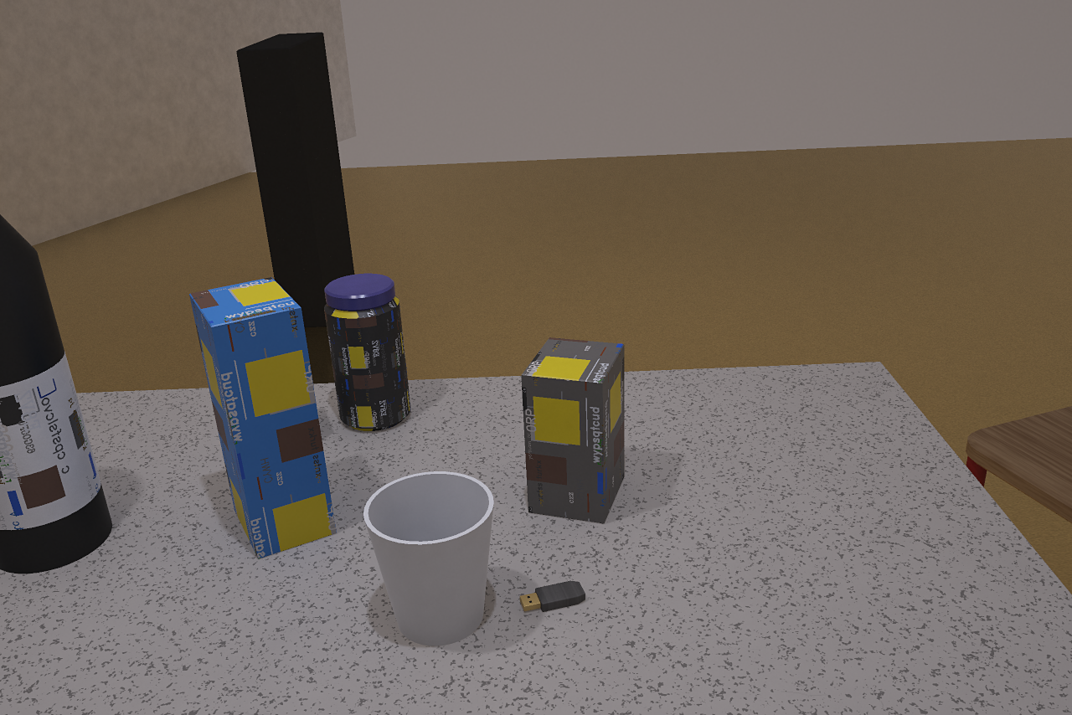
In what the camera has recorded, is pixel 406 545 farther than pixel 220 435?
No

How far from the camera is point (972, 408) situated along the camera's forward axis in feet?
7.706

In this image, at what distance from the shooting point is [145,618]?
2.131ft

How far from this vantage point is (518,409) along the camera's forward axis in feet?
2.995

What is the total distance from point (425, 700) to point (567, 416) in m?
0.231

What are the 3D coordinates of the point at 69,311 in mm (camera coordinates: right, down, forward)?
(-1645, -161, 3256)

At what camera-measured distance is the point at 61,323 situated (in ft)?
10.351

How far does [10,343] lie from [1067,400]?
244.2 centimetres

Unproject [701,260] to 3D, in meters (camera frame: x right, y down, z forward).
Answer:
(0.623, -0.364, 3.478)

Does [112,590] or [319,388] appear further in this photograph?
[319,388]

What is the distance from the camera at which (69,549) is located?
708 mm

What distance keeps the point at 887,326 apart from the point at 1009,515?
101.5 cm

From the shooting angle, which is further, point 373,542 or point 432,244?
point 432,244

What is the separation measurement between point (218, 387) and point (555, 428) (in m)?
0.250

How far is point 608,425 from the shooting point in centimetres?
71.1

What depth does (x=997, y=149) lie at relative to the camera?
4.938m

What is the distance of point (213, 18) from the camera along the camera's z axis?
4783mm
